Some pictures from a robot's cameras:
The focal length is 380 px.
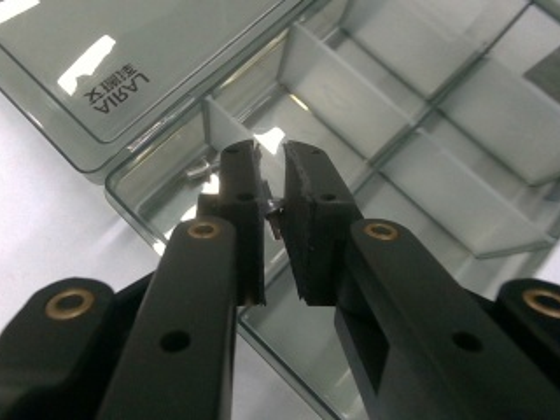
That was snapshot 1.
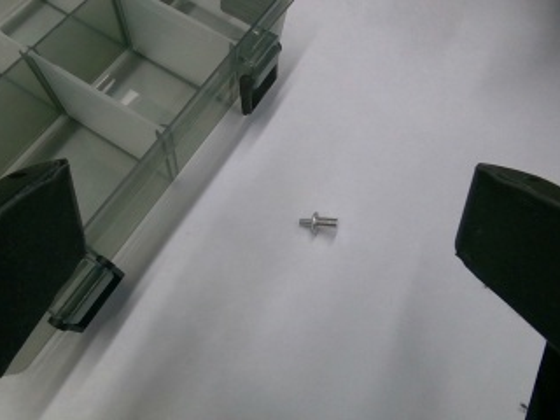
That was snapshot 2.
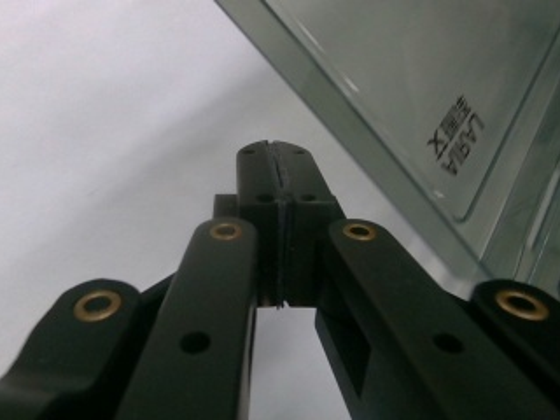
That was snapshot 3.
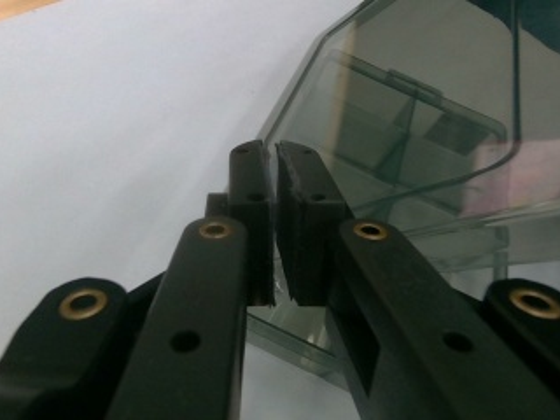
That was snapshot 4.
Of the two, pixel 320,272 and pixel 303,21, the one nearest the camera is pixel 320,272.
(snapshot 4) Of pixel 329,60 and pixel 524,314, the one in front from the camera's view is pixel 524,314.
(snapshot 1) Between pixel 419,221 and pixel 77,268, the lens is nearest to pixel 77,268.
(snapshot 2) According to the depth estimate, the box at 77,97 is 0.144 metres from the camera.
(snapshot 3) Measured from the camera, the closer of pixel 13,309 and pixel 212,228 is pixel 212,228.
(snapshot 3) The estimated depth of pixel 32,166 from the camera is 0.132 metres.
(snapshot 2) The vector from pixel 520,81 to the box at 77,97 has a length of 0.233 metres.
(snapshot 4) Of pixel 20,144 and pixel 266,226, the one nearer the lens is pixel 266,226.
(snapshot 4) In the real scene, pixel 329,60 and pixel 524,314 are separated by 0.296 metres, point to point.
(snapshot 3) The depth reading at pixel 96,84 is 0.150 metres.
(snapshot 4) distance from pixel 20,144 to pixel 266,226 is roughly 0.195 metres
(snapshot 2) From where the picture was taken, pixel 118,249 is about 0.147 metres away.
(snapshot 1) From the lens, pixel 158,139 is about 0.135 metres away.
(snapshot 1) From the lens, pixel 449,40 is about 0.169 metres away.
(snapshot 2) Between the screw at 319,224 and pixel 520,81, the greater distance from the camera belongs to pixel 520,81.
